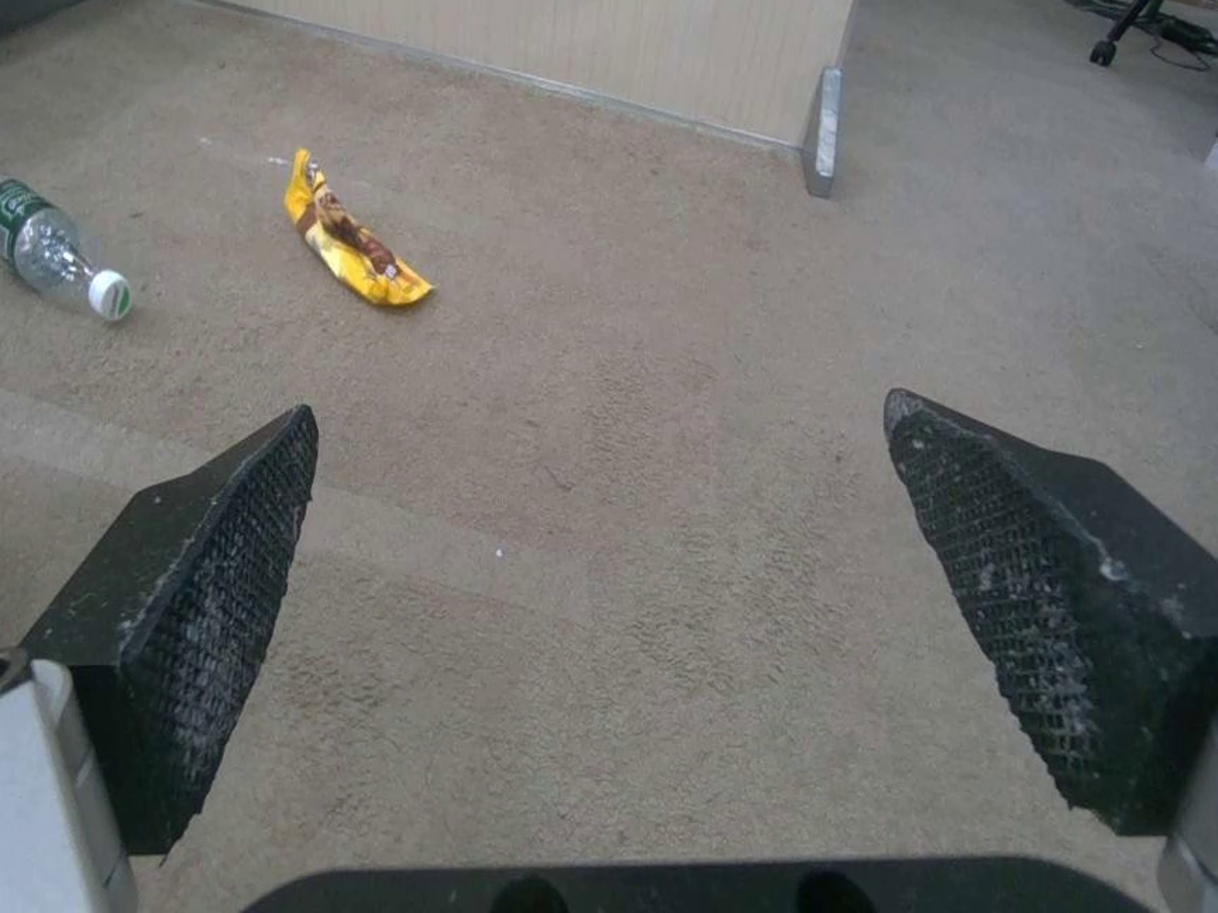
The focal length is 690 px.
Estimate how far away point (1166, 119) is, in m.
1.704
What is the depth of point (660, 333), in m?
0.759
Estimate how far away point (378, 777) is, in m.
0.405
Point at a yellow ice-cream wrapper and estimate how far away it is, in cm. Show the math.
Location: (346, 245)
Edges: (290, 179), (406, 305)
Span in pixels = √((406 - 290)² + (305 - 179)²) = 171 px
Real span ≈ 19.4 cm
Distance from the camera = focal length × real span / span in pixels = 690 × 19.4 / 171 = 78.3 cm
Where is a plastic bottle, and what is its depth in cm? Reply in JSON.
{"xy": [27, 231], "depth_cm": 59.4}
